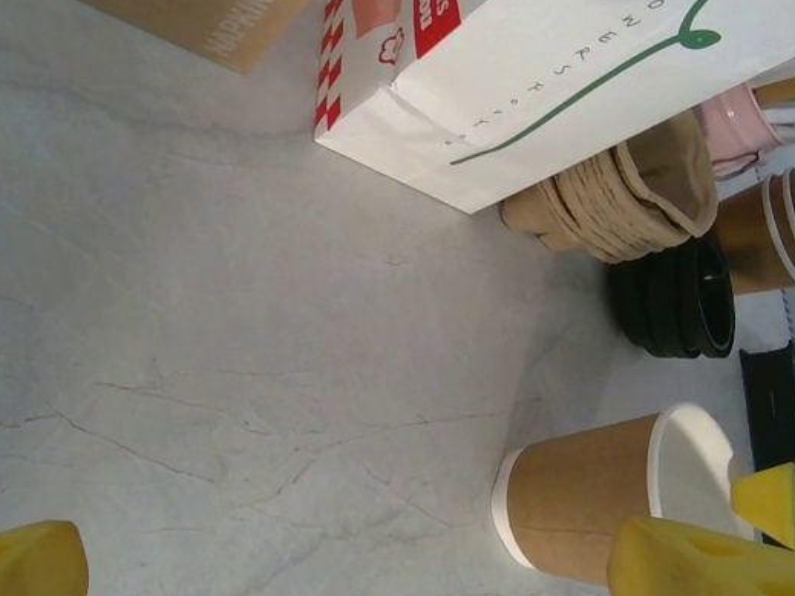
Determine whether the gripper fingers lie to the left or right of the cup in image coordinates.
a) right
b) left
b) left
left or right: gripper position relative to the cardboard box at x=480, y=72 in the image?
a) left
b) right
a) left
Compared with the cup, is the cardboard box at x=480, y=72 down or up in the picture?
a) up
b) down
a) up
